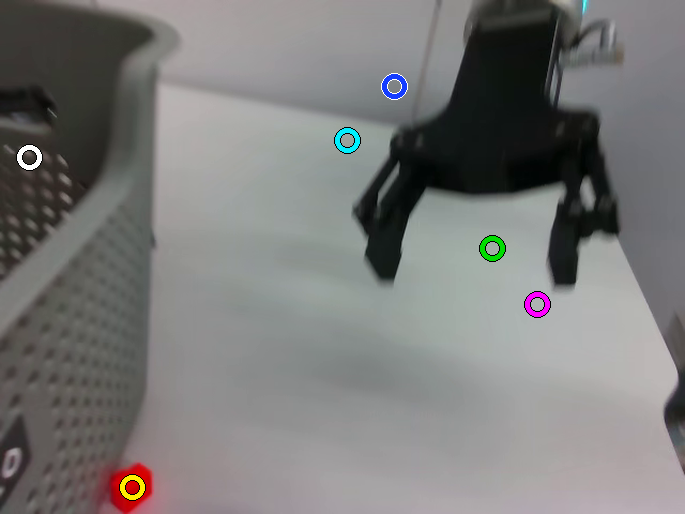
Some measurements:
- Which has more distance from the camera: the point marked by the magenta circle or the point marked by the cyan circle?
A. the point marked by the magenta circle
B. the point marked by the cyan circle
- B
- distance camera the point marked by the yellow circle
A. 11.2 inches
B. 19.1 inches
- A
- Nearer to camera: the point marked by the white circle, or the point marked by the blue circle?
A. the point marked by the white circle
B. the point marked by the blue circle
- A
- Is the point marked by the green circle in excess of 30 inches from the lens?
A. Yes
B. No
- B
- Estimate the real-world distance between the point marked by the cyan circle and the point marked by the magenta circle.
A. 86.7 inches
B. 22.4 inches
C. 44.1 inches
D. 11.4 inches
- D
